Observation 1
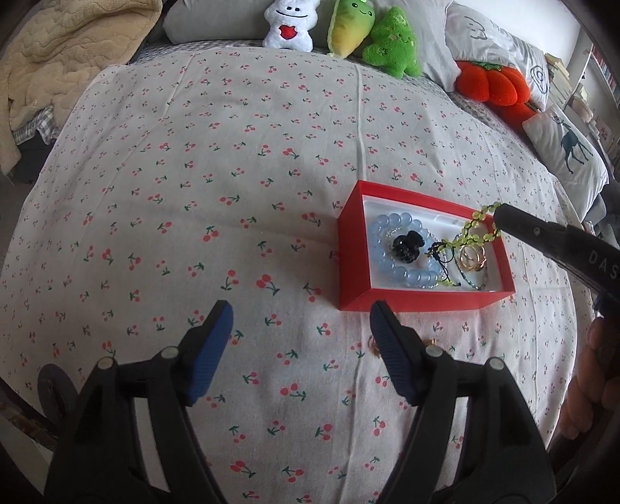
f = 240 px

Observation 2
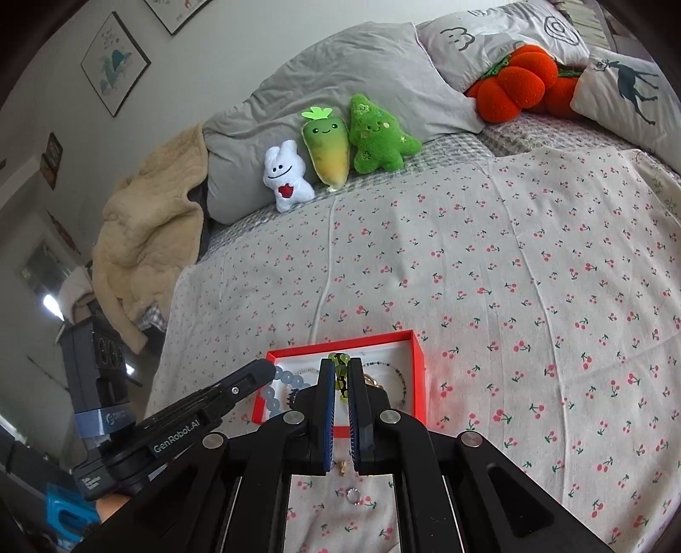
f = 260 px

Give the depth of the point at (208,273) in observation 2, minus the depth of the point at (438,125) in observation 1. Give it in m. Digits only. 0.29
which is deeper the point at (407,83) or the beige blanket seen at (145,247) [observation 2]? beige blanket seen at (145,247)
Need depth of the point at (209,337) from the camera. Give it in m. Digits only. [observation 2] 0.50
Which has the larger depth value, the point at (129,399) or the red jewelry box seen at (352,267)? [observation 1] red jewelry box seen at (352,267)
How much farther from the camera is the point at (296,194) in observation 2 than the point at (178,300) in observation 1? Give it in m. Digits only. 0.45
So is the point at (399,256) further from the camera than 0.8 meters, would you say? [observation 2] No.
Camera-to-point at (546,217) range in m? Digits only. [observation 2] 0.28
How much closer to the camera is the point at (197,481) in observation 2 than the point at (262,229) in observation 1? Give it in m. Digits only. 0.16
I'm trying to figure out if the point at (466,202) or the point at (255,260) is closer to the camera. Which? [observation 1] point at (255,260)
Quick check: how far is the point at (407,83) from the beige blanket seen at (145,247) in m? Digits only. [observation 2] 1.09
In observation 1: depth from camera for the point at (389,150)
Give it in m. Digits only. 0.29
